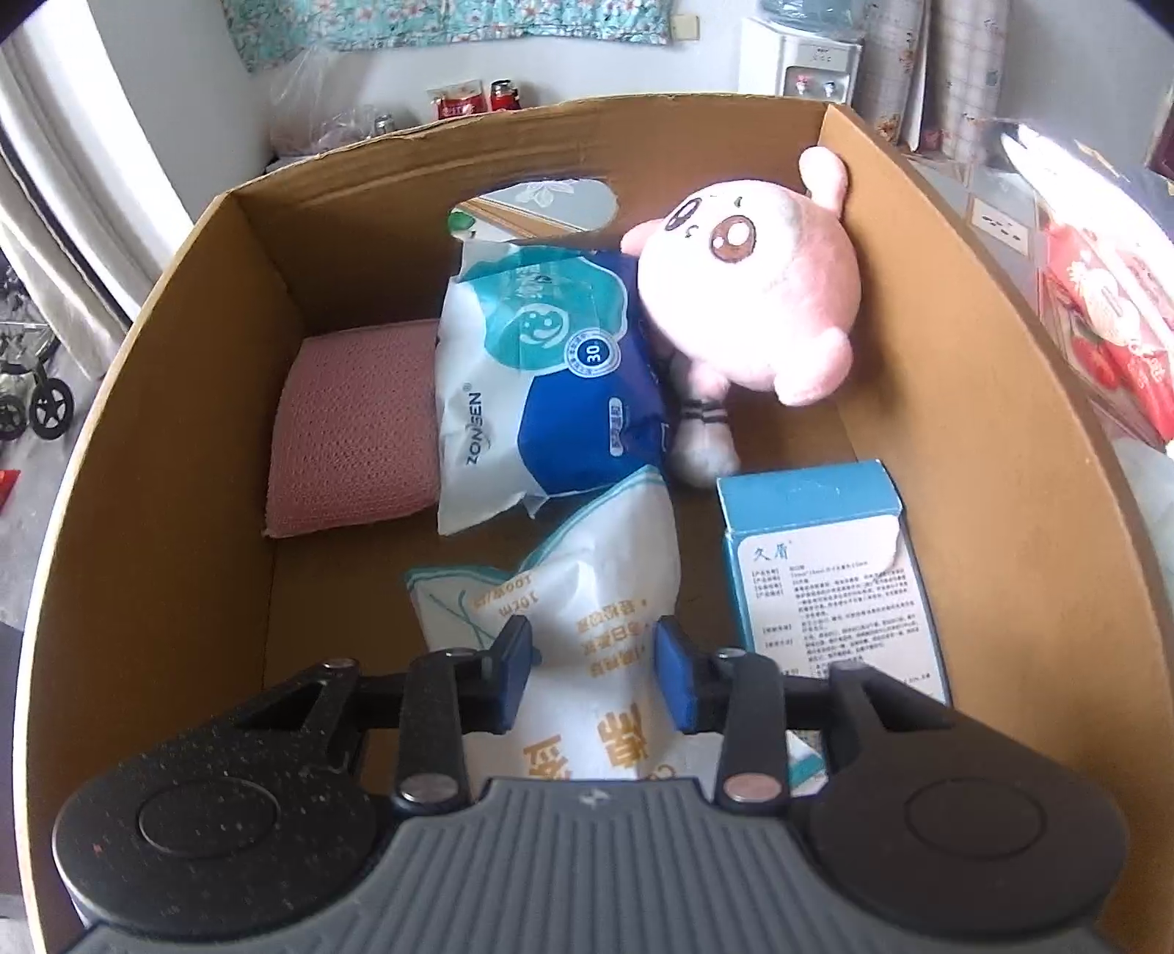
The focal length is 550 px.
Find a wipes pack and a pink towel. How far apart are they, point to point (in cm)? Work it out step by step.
Wipes pack: pixel (544, 397), depth ≈ 19.4 cm
Pink towel: pixel (353, 426), depth ≈ 20.9 cm
Difference in the image plane ≈ 8.1 cm
Depth difference = 20.9 - 19.4 = 1.5 cm
Distance = √(difference in the image plane² + depth difference²) = √(8.1² + 1.5²) = 8.2 cm
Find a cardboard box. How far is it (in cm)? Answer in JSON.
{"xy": [184, 412], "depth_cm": 17.0}
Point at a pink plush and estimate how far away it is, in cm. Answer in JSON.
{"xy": [756, 294], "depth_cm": 17.6}
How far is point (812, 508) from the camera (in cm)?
18.8
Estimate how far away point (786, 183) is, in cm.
21.5
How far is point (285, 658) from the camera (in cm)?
20.0
